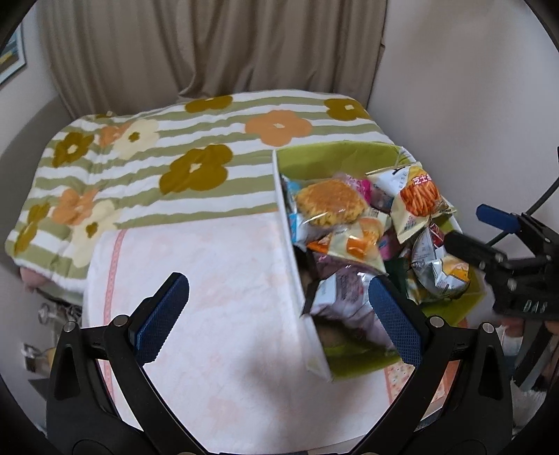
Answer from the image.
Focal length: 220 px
Question: For this image, is the spot at pixel (x=186, y=325) less than 150 mm away from the camera?
Answer: no

Question: I'd like to know the distance between the spot at pixel (x=152, y=76) and the spot at pixel (x=186, y=325). (Unit: millimetres) Number only.
Answer: 1409

Question: Camera-to-spot at pixel (x=282, y=42) range? (Unit: millimetres) Number only.
Answer: 952

Question: I want to know how far the spot at pixel (x=203, y=106) is from the camera. (Unit: millimetres) Number only.
Answer: 984

Question: Compute the depth of the spot at pixel (x=269, y=329) in camera coordinates. (Unit: millimetres) Number only.
Answer: 281

Question: Which one is closer up, the spot at pixel (x=152, y=76) or the spot at pixel (x=318, y=177)?
Answer: spot at pixel (x=318, y=177)

Question: Roughly how far is the spot at pixel (x=203, y=106) from the spot at pixel (x=318, y=177) in the actual scene? (Unit: millimetres) Number only.
Answer: 932

Question: In this picture, how far from the camera is the spot at pixel (x=291, y=163)? (Unit: millimetres) Number only.
Answer: 331

